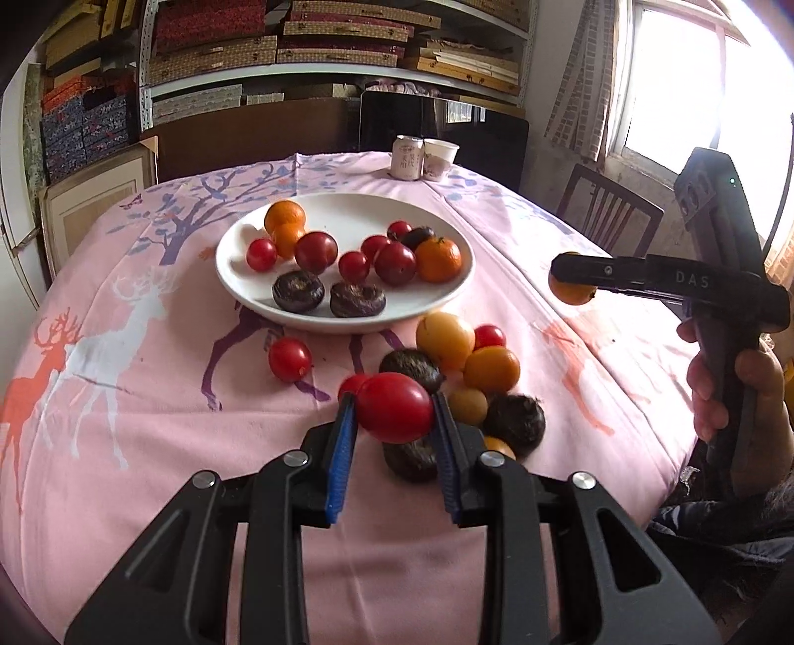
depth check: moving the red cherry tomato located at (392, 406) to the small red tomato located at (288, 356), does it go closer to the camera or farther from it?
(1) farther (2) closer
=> (1) farther
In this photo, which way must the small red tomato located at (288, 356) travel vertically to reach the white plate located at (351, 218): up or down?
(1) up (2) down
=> (1) up
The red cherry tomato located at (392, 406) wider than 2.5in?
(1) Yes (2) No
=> (2) No
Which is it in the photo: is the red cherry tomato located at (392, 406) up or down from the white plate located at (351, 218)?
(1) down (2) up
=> (1) down
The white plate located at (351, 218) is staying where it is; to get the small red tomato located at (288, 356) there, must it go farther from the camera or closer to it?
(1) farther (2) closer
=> (1) farther
